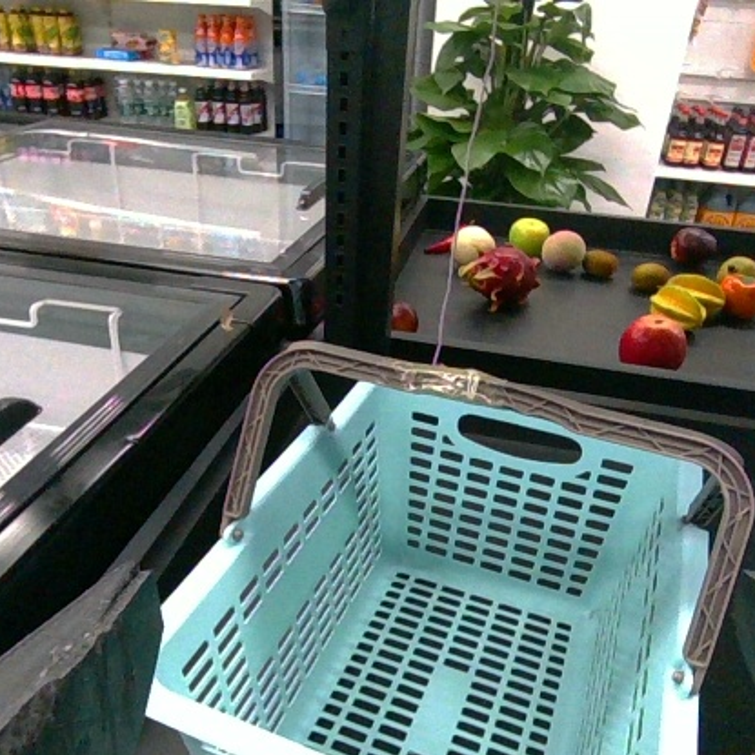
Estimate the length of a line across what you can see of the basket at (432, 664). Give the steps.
True size ≈ 29.1 cm
Edges: (183, 584), (703, 673)
Apparent size = √((703 - 183)² + (673 - 584)²) = 528 px
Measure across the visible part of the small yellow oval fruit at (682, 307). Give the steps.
True size ≈ 9.3 cm
Edges: (655, 293), (703, 318)
Apparent size = √((703 - 655)² + (318 - 293)²) = 54 px
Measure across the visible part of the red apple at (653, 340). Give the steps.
True size ≈ 9.3 cm
Edges: (621, 336), (686, 345)
Apparent size = √((686 - 621)² + (345 - 336)²) = 66 px
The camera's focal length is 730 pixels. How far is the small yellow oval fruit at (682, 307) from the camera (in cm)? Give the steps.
Depth = focal length · true size / apparent size = 730 · 9.3 / 54 = 125.7 cm
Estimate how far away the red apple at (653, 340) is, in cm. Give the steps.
Depth = focal length · true size / apparent size = 730 · 9.3 / 66 = 102.9 cm
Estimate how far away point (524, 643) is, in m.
0.64
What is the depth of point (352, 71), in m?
0.76
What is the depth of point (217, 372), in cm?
73.3
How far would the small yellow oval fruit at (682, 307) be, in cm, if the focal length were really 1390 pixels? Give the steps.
Depth = focal length · true size / apparent size = 1390 · 9.3 / 54 = 239.4 cm
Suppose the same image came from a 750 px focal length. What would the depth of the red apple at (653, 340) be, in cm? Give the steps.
Depth = focal length · true size / apparent size = 750 · 9.3 / 66 = 105.7 cm
